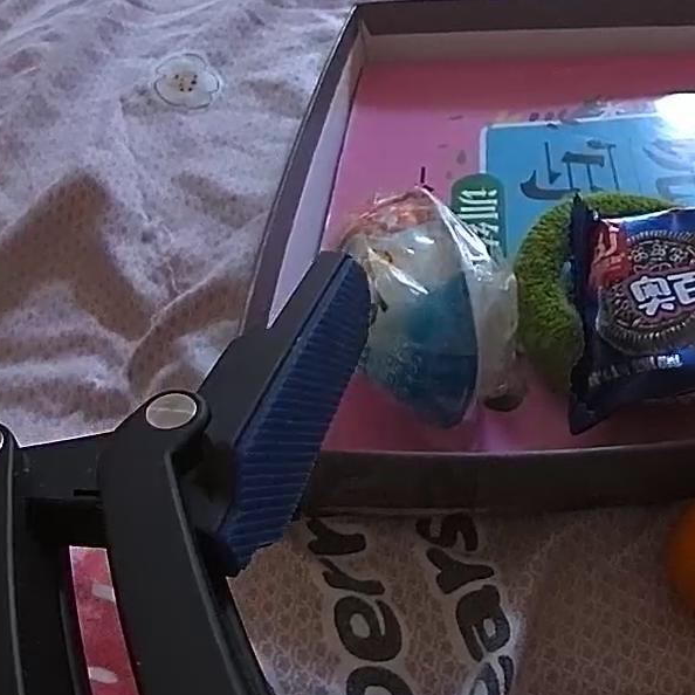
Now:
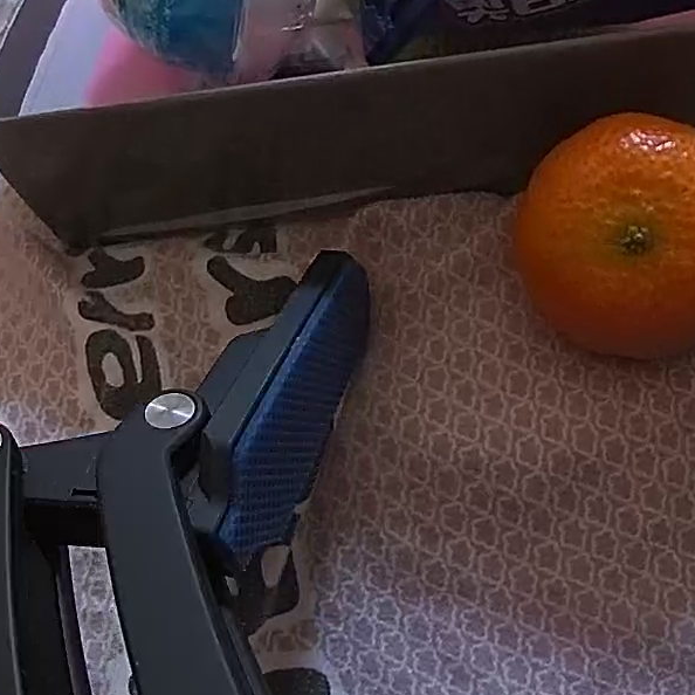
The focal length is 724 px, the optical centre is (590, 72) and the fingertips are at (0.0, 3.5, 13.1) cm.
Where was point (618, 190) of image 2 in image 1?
out of view
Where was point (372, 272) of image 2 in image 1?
[560, 564]
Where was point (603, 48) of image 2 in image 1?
out of view
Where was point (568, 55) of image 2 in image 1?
out of view
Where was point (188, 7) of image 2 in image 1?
[428, 380]
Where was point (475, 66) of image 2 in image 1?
[656, 450]
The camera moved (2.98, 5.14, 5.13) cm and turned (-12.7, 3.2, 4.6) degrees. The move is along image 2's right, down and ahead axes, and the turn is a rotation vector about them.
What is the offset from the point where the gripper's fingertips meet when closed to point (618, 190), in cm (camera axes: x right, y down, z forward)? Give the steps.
Same point in image 1: out of view, so can't triangulate
Depth by eye ≈ 10.3 cm
Right of the camera = (x − centre x) × depth ÷ focal length = (618 − 590) × 10.3 ÷ 724 = 0.4 cm
Down from the camera = (y − centre y) × depth ÷ focal length = (190 − 72) × 10.3 ÷ 724 = 1.7 cm
Offset = (right, down, depth) − fingertips = (0.4, 1.7, 10.3) − (0.0, 3.5, 13.1) = (0.4, -1.8, -2.8) cm
Between the fingers? no
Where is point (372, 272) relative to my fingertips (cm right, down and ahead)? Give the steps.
Same point in image 1: (560, 564)
Lens distortion: too large to triangulate
Depth by eye ≈ 11.9 cm
Right of the camera ≈ -3.8 cm
Down from the camera ≈ 3.5 cm
Offset = (right, down, depth) − fingertips = (-3.8, 3.5, 11.9) − (0.0, 3.5, 13.1) = (-3.8, 0.0, -1.2) cm
Between the fingers? maybe
